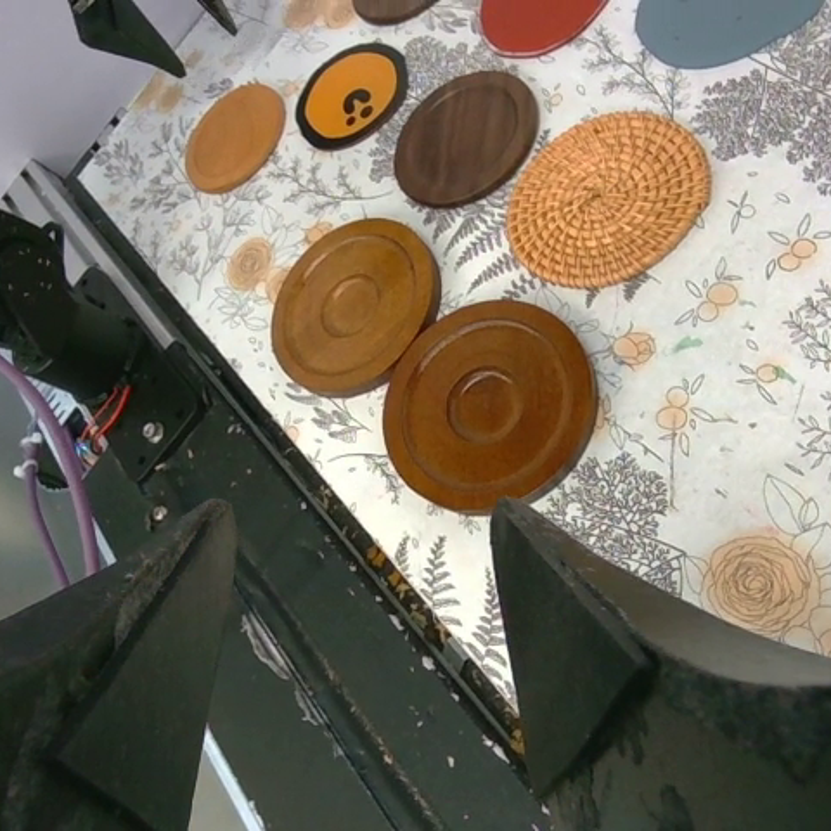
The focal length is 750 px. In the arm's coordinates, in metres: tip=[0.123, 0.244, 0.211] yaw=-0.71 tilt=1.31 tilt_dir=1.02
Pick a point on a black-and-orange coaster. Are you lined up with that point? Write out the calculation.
Black-and-orange coaster: at (355, 87)
Where the gripper would land, going straight down: (627, 628)
Gap right in the picture ~ -0.127 m
Gap up in the picture ~ 0.361 m
Picture right, in the arm's axes = (cos(yaw), sin(yaw)) = (cos(-0.71), sin(-0.71)) = (0.758, -0.652)
Picture up, in the arm's axes = (-sin(yaw), cos(yaw)) = (0.652, 0.758)
Move = gap right * picture right + gap up * picture up = -0.127 * (0.758, -0.652) + 0.361 * (0.652, 0.758) = (0.139, 0.356) m
New position = tip + move = (0.123, 0.244) + (0.139, 0.356) = (0.262, 0.600) m
Distance to move = sqrt(0.139**2 + 0.356**2) = 0.382 m
Lined up (within 0.02 m)? 0.382 >= 0.02, so no
